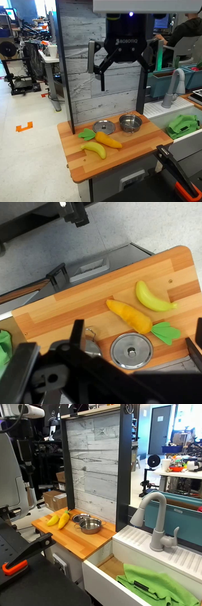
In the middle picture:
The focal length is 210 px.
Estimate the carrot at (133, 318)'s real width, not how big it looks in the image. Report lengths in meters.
It's about 0.034 meters across.
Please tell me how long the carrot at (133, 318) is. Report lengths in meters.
0.107 meters, roughly.
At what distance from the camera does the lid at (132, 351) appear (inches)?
Estimated at 18.1 inches.
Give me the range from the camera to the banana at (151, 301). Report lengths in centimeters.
Maybe 41.8 centimeters.
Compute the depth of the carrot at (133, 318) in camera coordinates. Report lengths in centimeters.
That's 41.1 centimeters.
